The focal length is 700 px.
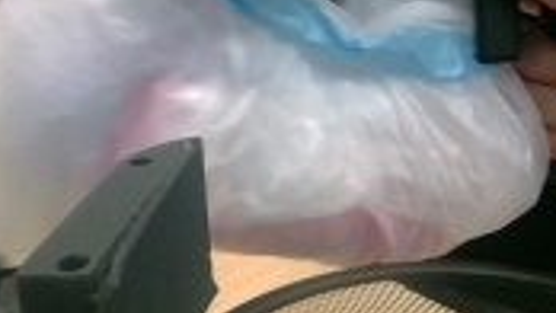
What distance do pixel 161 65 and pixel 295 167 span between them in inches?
2.11

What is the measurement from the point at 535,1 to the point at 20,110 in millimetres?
197

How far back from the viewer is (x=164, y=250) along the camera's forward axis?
0.302 ft

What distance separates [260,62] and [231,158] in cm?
3.5

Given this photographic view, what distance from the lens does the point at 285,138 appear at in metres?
0.229

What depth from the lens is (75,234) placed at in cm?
8.2

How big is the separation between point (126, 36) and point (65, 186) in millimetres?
52

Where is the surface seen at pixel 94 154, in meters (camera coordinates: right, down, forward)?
(-0.057, -0.001, 0.228)

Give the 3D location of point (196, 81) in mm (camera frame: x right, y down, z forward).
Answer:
(-25, -24, 226)

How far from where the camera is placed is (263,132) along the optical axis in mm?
227

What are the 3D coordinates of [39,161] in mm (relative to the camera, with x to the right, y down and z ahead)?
(-74, 1, 228)

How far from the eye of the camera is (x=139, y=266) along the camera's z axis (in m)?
0.084

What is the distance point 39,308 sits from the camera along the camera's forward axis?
2.94 inches

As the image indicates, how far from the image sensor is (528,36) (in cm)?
27.4

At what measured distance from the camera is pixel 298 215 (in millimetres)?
232

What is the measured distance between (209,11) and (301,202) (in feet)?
0.229

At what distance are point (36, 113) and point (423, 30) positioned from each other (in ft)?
0.431

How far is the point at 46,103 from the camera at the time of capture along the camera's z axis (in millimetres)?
221
